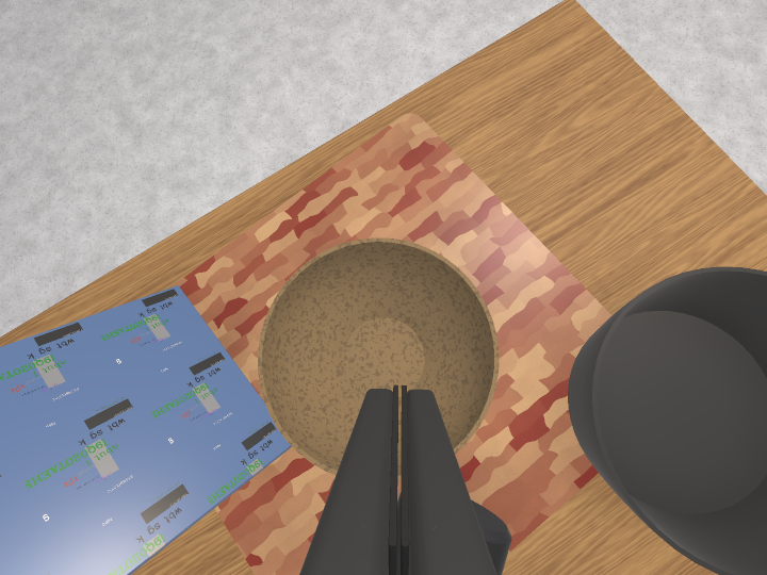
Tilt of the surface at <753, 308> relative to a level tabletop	79 degrees
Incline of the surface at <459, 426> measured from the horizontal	73 degrees
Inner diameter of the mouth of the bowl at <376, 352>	146 millimetres
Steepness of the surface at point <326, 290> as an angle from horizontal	60 degrees
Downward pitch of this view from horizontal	76 degrees
